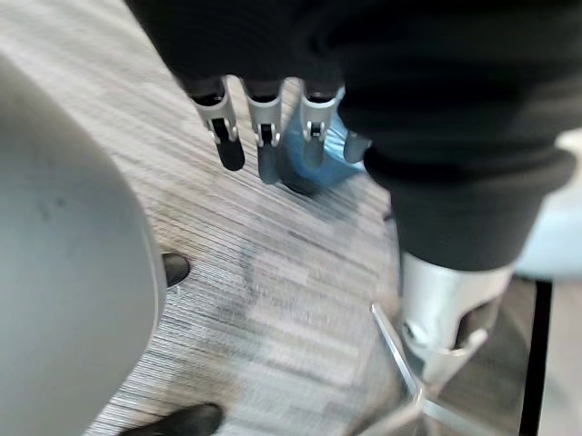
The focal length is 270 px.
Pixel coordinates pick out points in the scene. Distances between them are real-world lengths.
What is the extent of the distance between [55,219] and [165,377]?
0.512m

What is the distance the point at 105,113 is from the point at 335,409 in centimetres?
77.0

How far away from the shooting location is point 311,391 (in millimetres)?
593

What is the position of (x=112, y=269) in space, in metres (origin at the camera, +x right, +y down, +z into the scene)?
(-0.079, 0.018, 0.116)

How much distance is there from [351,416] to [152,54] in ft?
2.954

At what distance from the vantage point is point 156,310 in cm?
15.3

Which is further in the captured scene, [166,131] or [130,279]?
[166,131]

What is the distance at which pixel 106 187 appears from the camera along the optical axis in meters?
0.116

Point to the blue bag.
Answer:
(320, 165)

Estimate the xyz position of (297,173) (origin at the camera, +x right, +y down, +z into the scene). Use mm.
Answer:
(-3, -113, 595)

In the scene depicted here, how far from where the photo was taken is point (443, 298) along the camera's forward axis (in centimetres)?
6.0

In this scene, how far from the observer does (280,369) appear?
22.68 inches

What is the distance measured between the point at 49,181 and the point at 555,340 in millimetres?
1172

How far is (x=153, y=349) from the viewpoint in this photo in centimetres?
49.6

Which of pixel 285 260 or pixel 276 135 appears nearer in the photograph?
pixel 276 135

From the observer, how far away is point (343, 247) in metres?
0.681

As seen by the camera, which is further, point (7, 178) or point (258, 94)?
point (258, 94)

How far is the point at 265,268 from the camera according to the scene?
1.958ft
